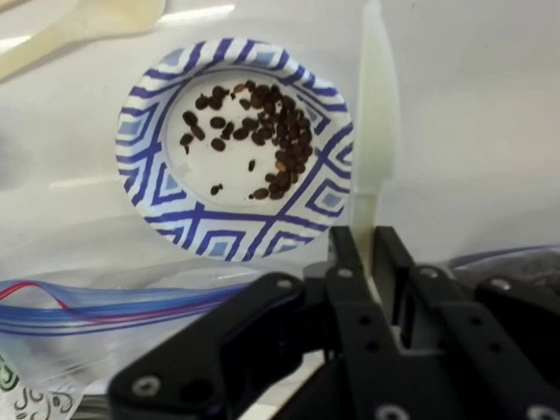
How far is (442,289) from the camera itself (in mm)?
119

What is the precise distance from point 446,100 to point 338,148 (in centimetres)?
8.5

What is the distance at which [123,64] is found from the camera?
0.265 m

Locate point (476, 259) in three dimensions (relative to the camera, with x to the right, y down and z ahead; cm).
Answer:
(16.8, 4.3, 36.4)

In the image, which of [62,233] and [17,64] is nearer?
[17,64]

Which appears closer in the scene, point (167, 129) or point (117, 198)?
point (167, 129)

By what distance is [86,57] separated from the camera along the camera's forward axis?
262 mm

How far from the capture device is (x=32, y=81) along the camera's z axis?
26.9cm

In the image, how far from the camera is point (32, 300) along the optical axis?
0.281m

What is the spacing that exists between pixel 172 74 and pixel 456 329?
19.9 centimetres

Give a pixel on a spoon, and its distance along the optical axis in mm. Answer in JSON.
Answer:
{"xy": [63, 35], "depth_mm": 253}

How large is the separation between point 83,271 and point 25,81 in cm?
15.5

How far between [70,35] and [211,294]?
0.586ft

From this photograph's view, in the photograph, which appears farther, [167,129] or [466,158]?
[466,158]

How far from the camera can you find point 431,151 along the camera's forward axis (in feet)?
1.006

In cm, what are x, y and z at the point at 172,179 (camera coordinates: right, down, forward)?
(-7.5, -2.1, 29.9)

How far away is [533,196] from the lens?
331mm

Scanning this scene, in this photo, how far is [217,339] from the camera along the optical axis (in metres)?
0.097

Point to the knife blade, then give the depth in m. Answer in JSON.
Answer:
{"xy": [376, 111], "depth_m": 0.147}
